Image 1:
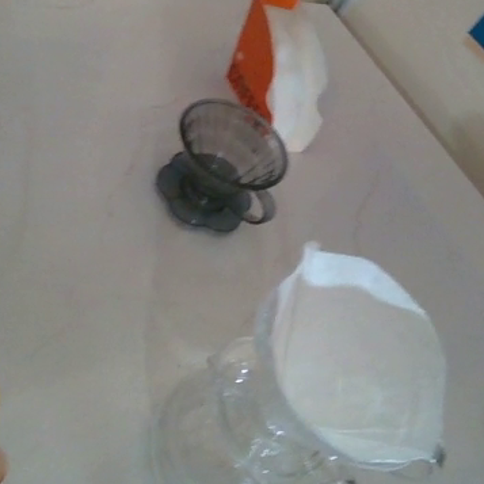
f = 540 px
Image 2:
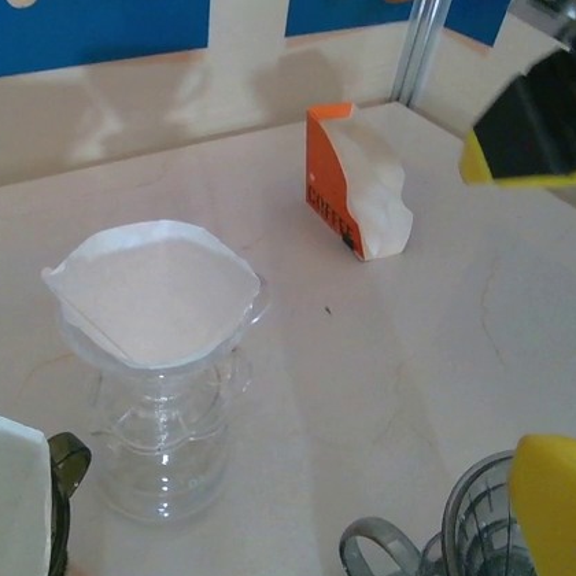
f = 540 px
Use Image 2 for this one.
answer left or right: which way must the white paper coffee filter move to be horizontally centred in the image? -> Right
